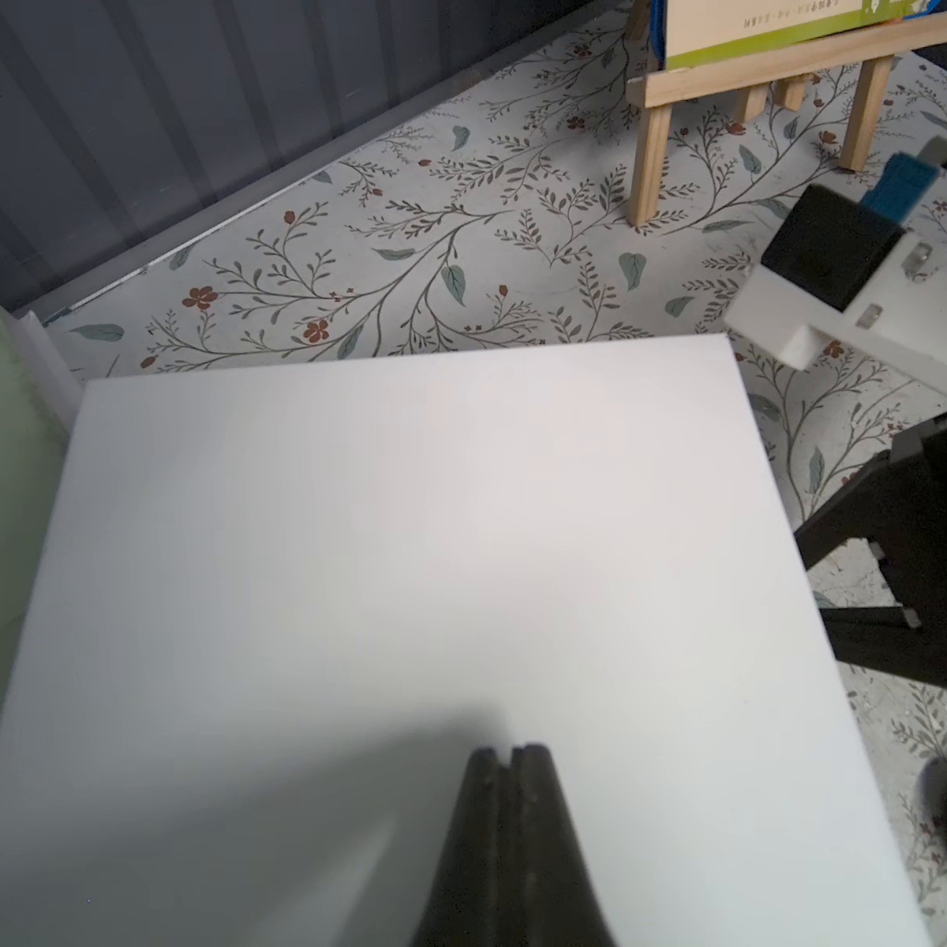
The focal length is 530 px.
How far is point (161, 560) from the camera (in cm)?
11.2
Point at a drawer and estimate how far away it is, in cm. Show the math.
Pixel: (400, 533)
Edge pixels: (20, 641), (829, 641)
Apparent size = 829 − 20 = 809 px
Physical size ≈ 16.2 cm
Distance = focal length × physical size / apparent size = 530 × 16.2 / 809 = 10.6 cm
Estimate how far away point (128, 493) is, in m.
0.117
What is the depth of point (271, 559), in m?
0.113
